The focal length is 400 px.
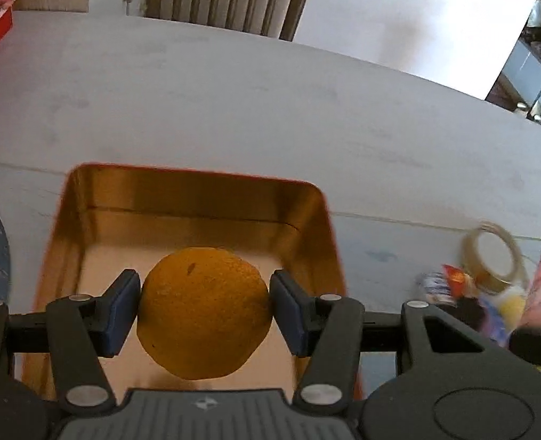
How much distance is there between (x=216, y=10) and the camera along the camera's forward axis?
1021mm

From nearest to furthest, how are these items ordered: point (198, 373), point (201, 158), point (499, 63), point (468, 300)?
point (198, 373) < point (468, 300) < point (201, 158) < point (499, 63)

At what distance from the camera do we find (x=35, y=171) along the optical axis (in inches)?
11.99

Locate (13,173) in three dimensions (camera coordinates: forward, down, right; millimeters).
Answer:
(296, -38, -224)

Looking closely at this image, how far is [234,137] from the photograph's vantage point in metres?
0.39

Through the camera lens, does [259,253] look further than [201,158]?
No

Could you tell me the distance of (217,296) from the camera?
12.8 centimetres

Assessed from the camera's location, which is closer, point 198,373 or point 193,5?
point 198,373

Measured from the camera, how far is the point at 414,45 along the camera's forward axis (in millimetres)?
1204

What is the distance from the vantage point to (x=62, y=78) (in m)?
0.39

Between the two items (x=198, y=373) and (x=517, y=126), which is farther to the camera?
(x=517, y=126)

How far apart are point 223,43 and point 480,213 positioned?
15.52 inches

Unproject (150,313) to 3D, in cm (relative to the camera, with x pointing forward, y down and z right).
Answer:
(12.8, 3.2, -3.9)

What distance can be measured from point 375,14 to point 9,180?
1175 millimetres

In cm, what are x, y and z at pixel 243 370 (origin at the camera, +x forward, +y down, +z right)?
(25.6, 10.2, -1.6)

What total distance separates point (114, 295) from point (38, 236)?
21.0 centimetres

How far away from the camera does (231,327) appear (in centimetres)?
12.7

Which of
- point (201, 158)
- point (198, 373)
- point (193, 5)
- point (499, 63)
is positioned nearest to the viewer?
point (198, 373)

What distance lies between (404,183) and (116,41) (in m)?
0.39

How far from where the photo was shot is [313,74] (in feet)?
1.65

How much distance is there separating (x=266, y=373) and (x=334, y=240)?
100 millimetres

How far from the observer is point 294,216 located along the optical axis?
1.035ft

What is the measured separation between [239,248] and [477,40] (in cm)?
133.3
